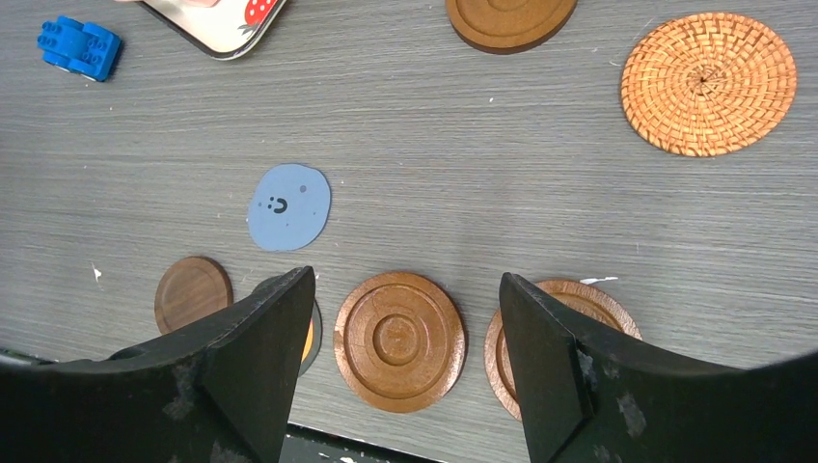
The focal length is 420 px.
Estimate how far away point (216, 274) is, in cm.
39.2
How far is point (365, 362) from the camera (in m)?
0.337
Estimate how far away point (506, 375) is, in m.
0.306
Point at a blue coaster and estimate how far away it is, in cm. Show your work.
Pixel: (287, 211)
Edges: (289, 164), (289, 250)
Span in pixels = 250 - 164 = 86 px
Real span ≈ 8.0 cm
Distance = focal length · real span / span in pixels = 420 · 8.0 / 86 = 39.1 cm
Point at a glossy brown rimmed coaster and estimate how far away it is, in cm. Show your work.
Pixel: (398, 338)
Edges: (350, 293), (448, 391)
Span in pixels = √((448 - 350)² + (391 - 293)²) = 139 px
Real span ≈ 10.9 cm
Distance = focal length · real span / span in pixels = 420 · 10.9 / 139 = 32.9 cm
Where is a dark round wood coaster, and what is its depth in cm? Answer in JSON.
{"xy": [194, 291], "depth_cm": 39.8}
